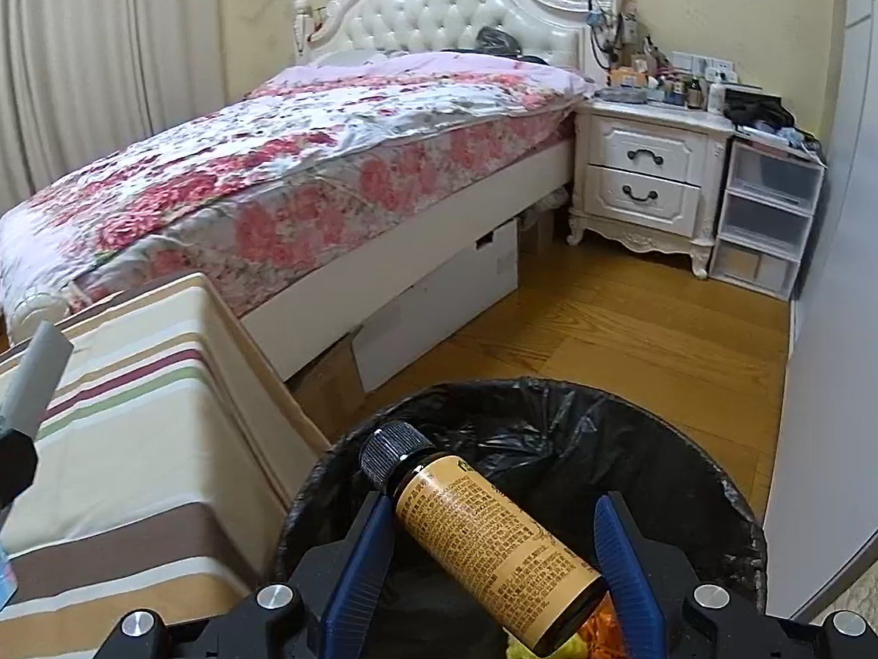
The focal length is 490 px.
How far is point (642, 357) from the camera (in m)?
1.266
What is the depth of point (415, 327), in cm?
121.6
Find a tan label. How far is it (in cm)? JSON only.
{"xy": [495, 545], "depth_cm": 10.2}
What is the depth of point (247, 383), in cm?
36.7
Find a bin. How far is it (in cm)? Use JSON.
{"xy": [700, 481], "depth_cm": 28.4}
